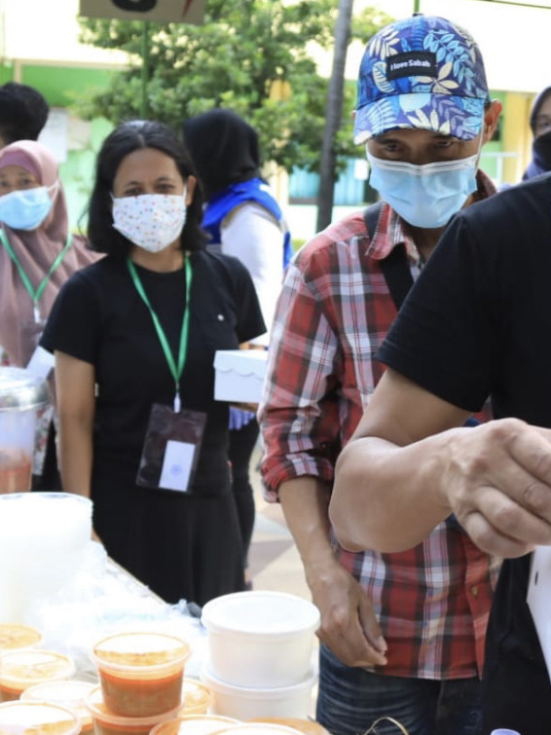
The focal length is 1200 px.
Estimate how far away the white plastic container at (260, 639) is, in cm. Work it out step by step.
Edge pixels: (201, 621), (320, 621)
Actual size ≈ 17.7 cm
Apparent size = 320 − 201 = 119 px
Depth = focal length × actual size ÷ apparent size = 1200 × 17.7 ÷ 119 = 178.5 cm
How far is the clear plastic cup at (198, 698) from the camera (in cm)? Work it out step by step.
Edge pixels: (194, 678), (194, 714)
Actual size ≈ 5.3 cm
Apparent size = 714 − 678 = 36 px
Depth = focal length × actual size ÷ apparent size = 1200 × 5.3 ÷ 36 = 176.7 cm
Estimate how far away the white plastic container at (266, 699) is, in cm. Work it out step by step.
Edge pixels: (202, 680), (316, 688)
Actual size ≈ 17.0 cm
Apparent size = √((316 − 202)² + (688 − 680)²) = 114 px
Depth = focal length × actual size ÷ apparent size = 1200 × 17.0 ÷ 114 = 178.9 cm
